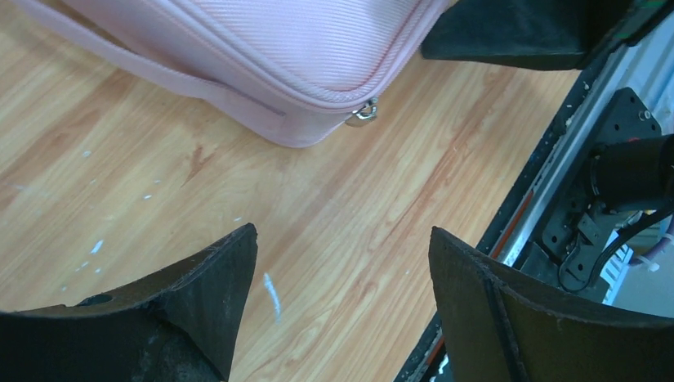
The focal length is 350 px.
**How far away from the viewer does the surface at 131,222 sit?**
~21.0 centimeters

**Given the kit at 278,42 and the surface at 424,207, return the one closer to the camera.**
the kit at 278,42

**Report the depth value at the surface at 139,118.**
~21.5 centimeters

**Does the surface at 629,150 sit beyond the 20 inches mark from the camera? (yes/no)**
no

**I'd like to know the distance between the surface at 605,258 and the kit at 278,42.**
~35.3 centimeters

